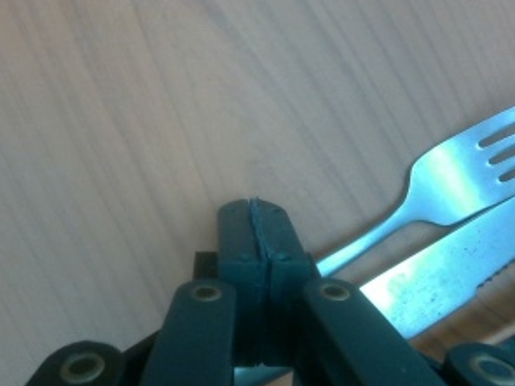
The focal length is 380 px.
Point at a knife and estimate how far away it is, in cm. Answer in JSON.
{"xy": [428, 285], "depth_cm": 11.1}
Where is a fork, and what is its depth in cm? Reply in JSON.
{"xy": [468, 177], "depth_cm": 11.2}
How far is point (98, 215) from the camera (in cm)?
11.2
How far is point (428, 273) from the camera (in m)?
0.111
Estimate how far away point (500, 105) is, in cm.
11.4
